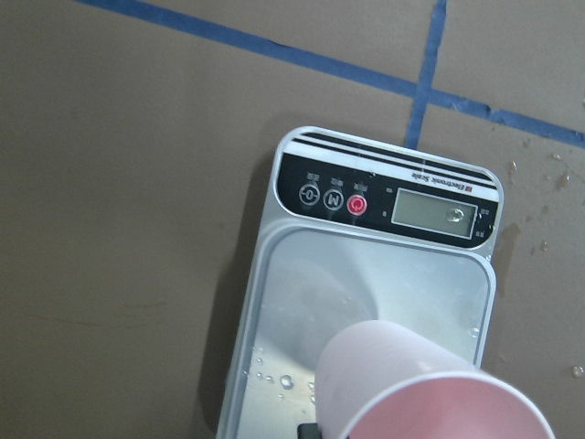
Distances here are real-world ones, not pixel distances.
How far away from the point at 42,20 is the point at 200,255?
15.7 centimetres

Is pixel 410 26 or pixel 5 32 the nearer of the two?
pixel 5 32

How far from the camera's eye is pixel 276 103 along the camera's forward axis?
259 millimetres

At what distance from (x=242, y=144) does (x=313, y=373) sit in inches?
5.52

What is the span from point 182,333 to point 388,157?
163mm

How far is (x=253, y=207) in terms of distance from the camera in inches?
10.28

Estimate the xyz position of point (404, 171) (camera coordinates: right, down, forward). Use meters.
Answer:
(0.067, -0.030, 0.255)

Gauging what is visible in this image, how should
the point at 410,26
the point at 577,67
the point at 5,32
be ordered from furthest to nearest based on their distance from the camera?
1. the point at 577,67
2. the point at 410,26
3. the point at 5,32

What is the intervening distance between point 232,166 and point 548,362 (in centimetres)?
26.8

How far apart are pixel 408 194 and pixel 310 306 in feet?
0.295

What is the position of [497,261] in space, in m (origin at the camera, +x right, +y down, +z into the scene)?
(0.143, 0.027, 0.297)

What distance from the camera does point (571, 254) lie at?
307 mm

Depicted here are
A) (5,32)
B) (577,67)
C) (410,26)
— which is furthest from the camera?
(577,67)

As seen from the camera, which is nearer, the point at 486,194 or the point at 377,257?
the point at 377,257

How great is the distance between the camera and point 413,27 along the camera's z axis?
0.273 metres

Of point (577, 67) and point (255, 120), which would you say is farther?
point (577, 67)

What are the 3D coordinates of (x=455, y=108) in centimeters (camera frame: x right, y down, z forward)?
(10.8, -7.5, 28.2)

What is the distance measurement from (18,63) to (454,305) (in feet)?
0.926

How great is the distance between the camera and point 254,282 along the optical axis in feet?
0.757

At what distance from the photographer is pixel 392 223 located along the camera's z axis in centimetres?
25.6

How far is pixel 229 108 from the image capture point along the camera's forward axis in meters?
0.254

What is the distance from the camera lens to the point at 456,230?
265 millimetres

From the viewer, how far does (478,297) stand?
0.254 meters
